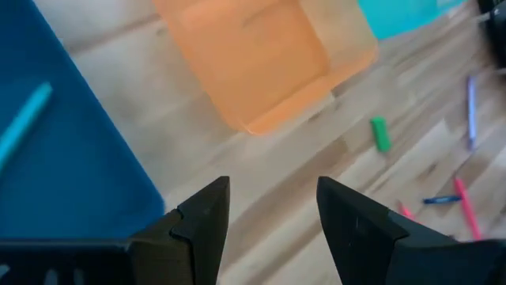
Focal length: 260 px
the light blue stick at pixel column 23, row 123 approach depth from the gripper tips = 11.5 cm
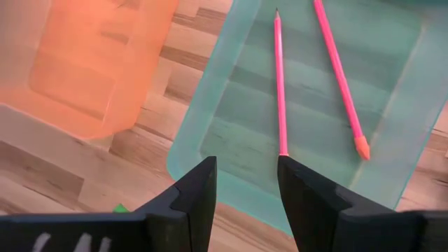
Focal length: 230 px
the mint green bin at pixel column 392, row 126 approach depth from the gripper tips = 12.7 cm
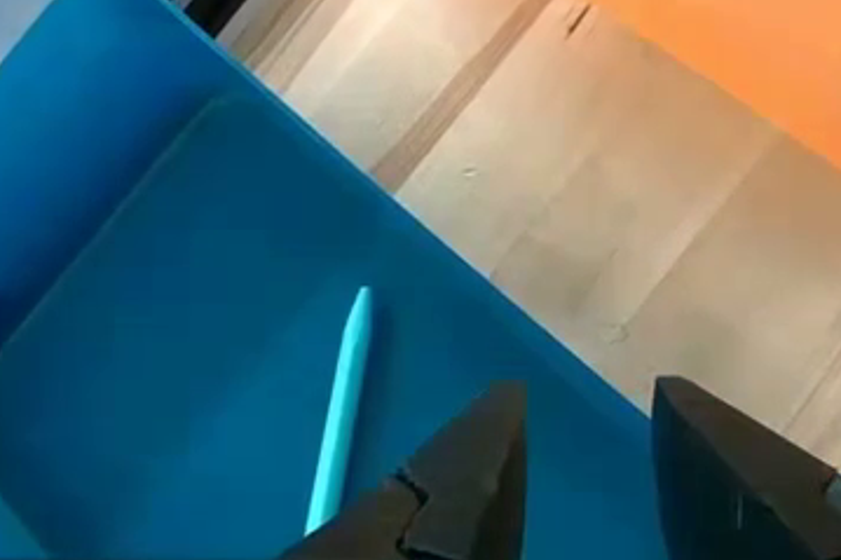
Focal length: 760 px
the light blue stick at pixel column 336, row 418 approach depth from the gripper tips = 11.6 cm
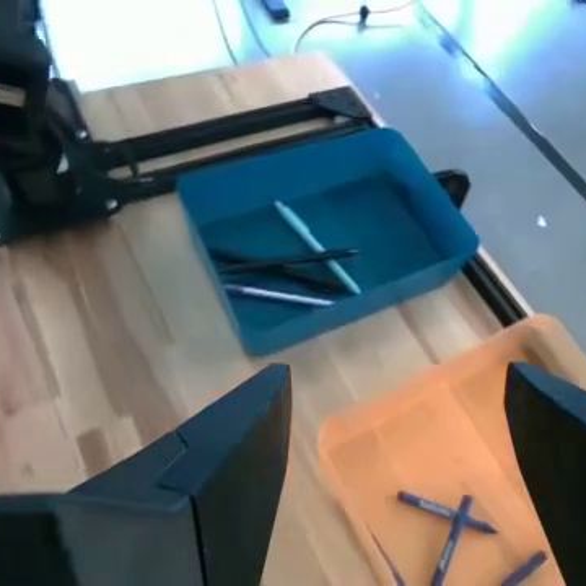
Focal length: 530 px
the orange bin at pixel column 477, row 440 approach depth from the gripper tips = 31.3 cm
